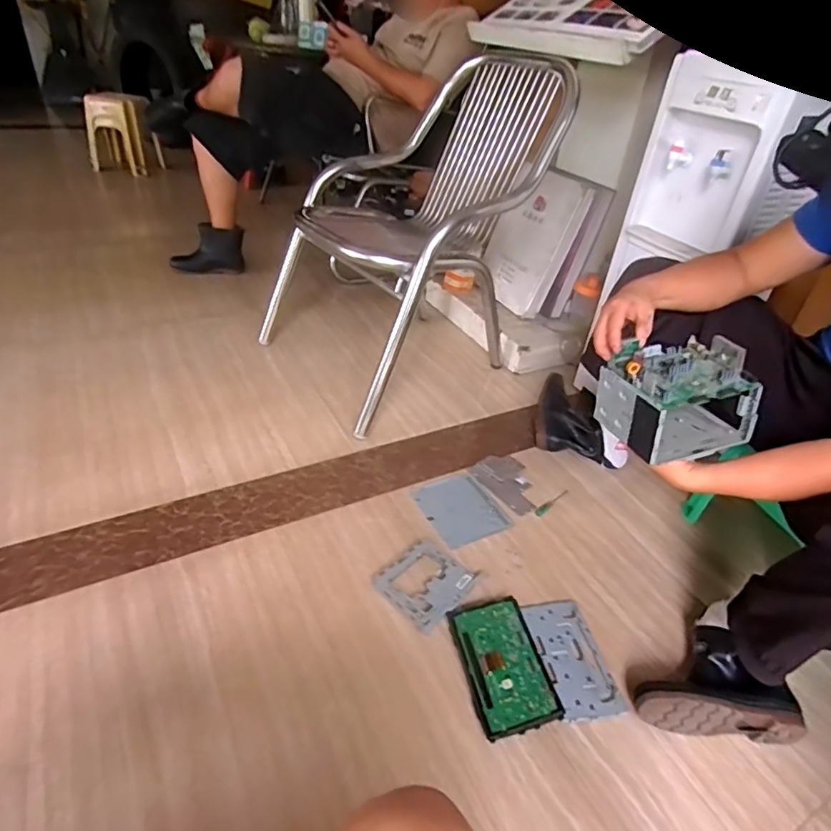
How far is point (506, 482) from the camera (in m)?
1.237
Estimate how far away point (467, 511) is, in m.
1.164
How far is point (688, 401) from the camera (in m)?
0.795
